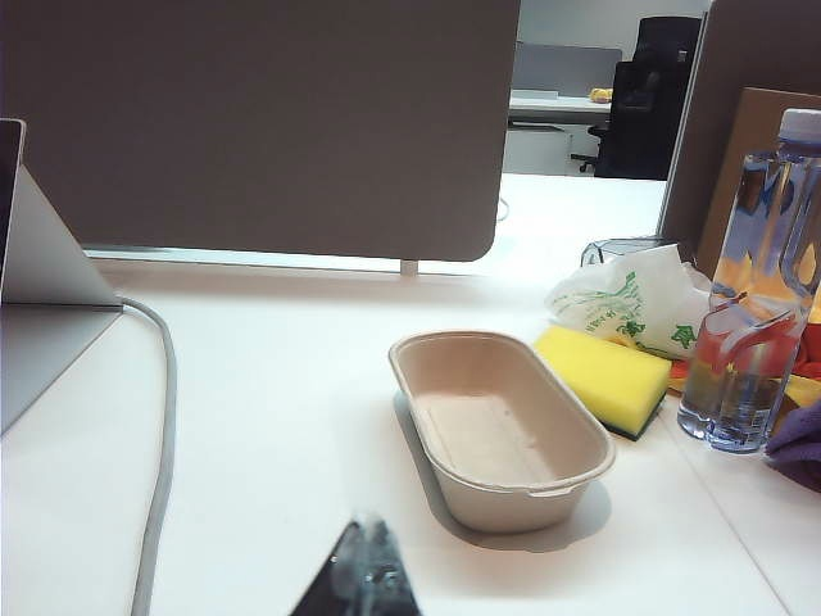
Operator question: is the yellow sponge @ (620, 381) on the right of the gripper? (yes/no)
Yes
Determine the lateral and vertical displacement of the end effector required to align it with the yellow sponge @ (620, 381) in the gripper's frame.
6 in to the right, 7 in down
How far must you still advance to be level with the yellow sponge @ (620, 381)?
11 in
